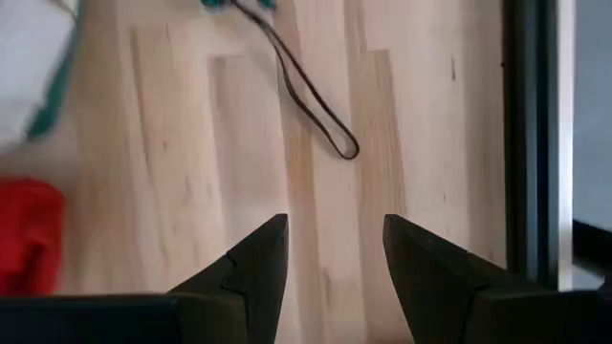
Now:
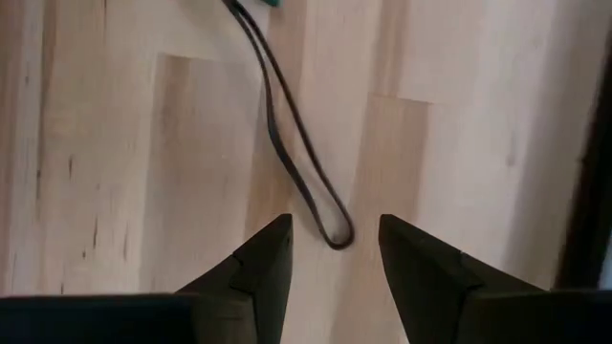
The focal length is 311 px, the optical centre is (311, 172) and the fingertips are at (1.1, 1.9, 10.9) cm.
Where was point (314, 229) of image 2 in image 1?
[332, 151]
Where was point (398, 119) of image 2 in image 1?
[370, 66]
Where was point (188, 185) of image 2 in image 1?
[243, 141]
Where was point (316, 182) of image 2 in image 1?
[327, 119]
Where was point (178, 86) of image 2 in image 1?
[222, 78]
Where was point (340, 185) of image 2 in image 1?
[343, 117]
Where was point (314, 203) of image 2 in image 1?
[328, 133]
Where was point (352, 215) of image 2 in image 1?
[355, 136]
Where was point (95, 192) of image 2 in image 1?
[183, 160]
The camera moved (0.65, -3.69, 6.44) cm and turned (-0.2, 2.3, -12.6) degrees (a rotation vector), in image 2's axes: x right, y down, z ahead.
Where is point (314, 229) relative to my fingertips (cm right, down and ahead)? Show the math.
Match in image 1: (332, 151)
Lens distortion: small
Corrected for the turn = (332, 151) rotated by (0.2, -2.3, 12.6) degrees = (324, 154)
Disparity in y = 154 − 229 = -75 px
Pixels from centre = 154 − 172 = -18 px
Depth = (focal length × move down − pixels from centre × move ahead) / disparity = (311 × (-3.69) − (-18) × 6.44) / (-75) = (-1147.59 − (-115.92)) / (-75) = -1031.67 / (-75) = 13.8 cm
Right of the camera = (x − centre x) × depth / focal length = (314 − 311) × 13.8 / 311 = 0.1 cm
Down from the camera = (y − centre y) × depth / focal length = (229 − 172) × 13.8 / 311 = 2.5 cm
Offset = (right, down, depth) − fingertips = (0.1, 2.5, 13.8) − (1.1, 1.9, 10.9) = (-1.0, 0.6, 2.9) cm
Between the fingers? no
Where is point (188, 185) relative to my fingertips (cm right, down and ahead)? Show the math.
Match in image 1: (243, 141)
Lens distortion: small
Corrected for the turn = (243, 141) rotated by (0.2, -2.3, 12.6) degrees = (239, 124)
Disparity in y = 124 − 185 = -61 px
Pixels from centre = 124 − 172 = -48 px
Depth = (focal length × move down − pixels from centre × move ahead) / disparity = (311 × (-3.69) − (-48) × 6.44) / (-61) = (-1147.59 − (-309.12)) / (-61) = -838.47 / (-61) = 13.7 cm
Right of the camera = (x − centre x) × depth / focal length = (188 − 311) × 13.7 / 311 = -5.4 cm
Down from the camera = (y − centre y) × depth / focal length = (185 − 172) × 13.7 / 311 = 0.6 cm
Offset = (right, down, depth) − fingertips = (-5.4, 0.6, 13.7) − (1.1, 1.9, 10.9) = (-6.5, -1.3, 2.8) cm
Between the fingers? no
